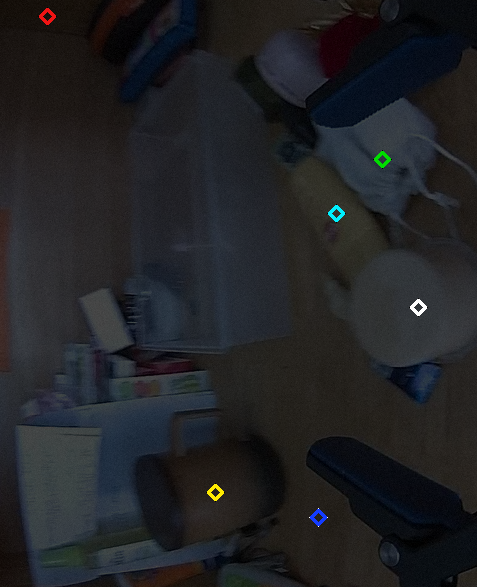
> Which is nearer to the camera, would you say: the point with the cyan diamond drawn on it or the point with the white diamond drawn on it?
The point with the white diamond drawn on it, it seems.
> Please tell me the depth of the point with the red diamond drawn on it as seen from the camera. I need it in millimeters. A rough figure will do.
It's about 389 millimetres away.
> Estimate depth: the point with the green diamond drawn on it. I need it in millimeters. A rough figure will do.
Its depth is about 188 millimetres.
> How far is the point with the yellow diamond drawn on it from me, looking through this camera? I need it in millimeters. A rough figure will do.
Depth: 268 millimetres.
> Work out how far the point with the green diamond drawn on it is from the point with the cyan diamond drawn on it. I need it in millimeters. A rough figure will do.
Roughly 53 millimetres in a straight line.
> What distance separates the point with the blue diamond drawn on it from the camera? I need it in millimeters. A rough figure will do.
271 millimetres, roughly.
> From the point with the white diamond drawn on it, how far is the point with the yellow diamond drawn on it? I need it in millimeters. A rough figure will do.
Approximately 215 millimetres.
